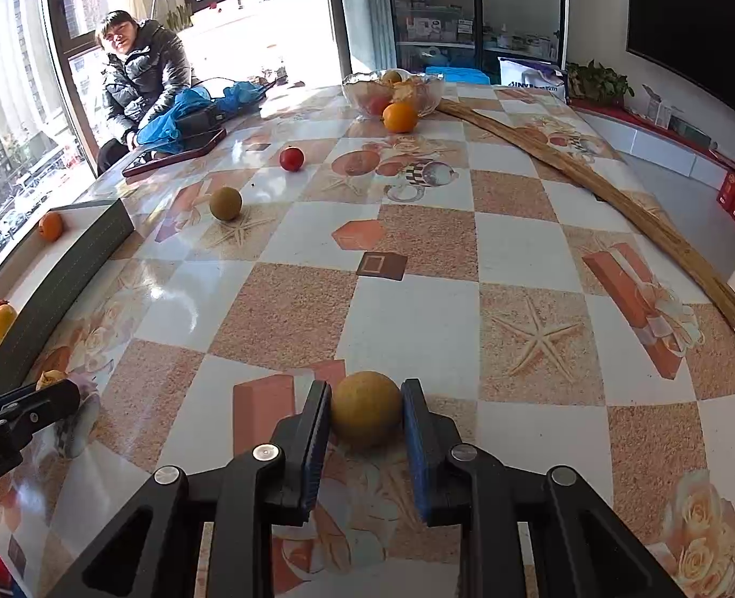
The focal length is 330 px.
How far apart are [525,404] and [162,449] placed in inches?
6.23

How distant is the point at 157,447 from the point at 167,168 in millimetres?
359

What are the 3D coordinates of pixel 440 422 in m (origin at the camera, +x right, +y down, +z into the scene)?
(0.021, 0.036, 0.090)

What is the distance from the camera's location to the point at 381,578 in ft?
0.267

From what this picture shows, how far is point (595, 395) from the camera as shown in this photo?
11.6 cm

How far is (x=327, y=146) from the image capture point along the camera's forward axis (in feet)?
0.993

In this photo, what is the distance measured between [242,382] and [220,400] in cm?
1.3

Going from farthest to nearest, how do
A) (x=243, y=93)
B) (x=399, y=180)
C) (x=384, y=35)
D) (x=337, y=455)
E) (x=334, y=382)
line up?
(x=384, y=35) → (x=243, y=93) → (x=399, y=180) → (x=334, y=382) → (x=337, y=455)

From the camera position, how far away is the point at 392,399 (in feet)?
0.359

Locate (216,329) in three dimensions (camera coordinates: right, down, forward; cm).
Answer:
(-7.9, 1.6, 15.9)

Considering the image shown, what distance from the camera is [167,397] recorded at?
133mm

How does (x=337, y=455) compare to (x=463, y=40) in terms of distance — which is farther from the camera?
(x=463, y=40)

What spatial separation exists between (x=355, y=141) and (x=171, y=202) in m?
0.191

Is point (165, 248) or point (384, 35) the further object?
point (384, 35)

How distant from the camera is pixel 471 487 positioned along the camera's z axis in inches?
2.50

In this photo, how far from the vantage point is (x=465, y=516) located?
0.061 m

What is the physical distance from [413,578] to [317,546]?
0.115 feet

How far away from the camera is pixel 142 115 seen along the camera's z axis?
3.362 feet

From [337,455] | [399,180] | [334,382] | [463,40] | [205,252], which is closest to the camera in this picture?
[337,455]

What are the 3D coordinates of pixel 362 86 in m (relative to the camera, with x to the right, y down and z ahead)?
(-0.005, -0.235, 0.312)

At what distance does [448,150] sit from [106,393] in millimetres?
320

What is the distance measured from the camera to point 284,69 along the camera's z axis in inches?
41.16

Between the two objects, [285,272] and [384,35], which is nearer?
[285,272]
